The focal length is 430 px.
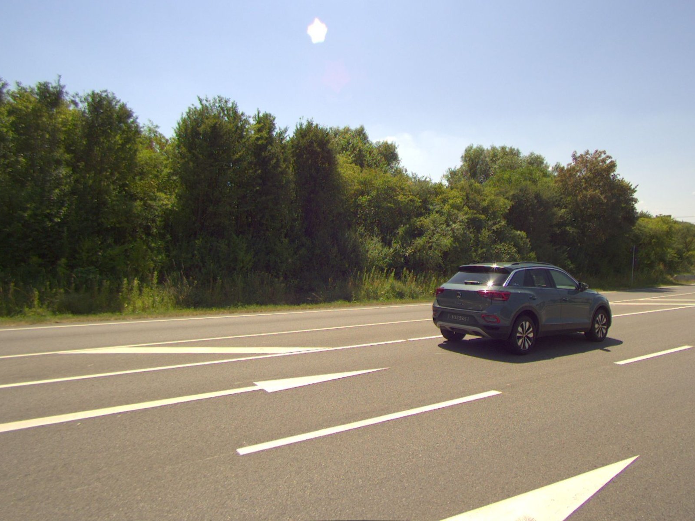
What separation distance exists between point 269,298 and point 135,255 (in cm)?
495

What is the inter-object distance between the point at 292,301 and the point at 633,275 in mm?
37423

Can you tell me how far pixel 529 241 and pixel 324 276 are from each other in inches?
742

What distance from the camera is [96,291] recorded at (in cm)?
1354

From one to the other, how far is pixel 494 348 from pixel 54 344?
765cm

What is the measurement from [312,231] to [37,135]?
35.8 feet

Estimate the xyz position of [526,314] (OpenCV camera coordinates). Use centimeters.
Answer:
(313, 90, 736)

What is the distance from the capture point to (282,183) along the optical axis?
19.0 m

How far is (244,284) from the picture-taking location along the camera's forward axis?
54.4ft

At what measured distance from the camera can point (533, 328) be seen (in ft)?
24.3

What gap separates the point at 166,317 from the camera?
1126 centimetres

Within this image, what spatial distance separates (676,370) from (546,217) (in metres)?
27.5

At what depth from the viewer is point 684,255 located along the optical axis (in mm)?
63903

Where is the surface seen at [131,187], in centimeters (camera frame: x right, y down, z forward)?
(-794, -257, 1603)

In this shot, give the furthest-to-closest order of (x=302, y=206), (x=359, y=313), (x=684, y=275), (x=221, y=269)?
(x=684, y=275) > (x=302, y=206) > (x=221, y=269) > (x=359, y=313)

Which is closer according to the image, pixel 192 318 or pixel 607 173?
pixel 192 318

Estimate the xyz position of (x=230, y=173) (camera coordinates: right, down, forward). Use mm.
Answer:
(-4628, -3329, 17161)

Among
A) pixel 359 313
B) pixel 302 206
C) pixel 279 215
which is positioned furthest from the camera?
pixel 302 206

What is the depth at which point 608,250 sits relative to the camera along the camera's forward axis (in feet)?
126

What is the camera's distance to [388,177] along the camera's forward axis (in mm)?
24514

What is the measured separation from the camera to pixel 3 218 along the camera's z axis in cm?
1329

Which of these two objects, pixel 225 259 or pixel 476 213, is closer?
pixel 225 259

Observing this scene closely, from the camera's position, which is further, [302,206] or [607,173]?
[607,173]
